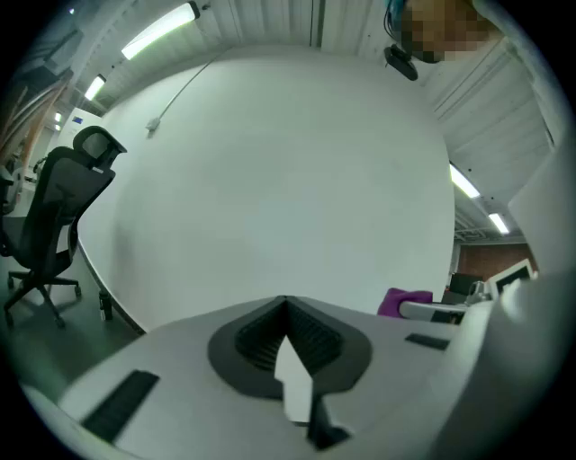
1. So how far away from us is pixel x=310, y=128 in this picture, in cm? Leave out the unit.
49.0
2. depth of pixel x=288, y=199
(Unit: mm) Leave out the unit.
482
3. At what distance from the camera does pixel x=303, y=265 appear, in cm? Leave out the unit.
47.0
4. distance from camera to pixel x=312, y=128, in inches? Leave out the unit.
19.3
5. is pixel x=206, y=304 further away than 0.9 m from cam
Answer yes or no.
No
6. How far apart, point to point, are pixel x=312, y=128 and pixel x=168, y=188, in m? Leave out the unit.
0.687
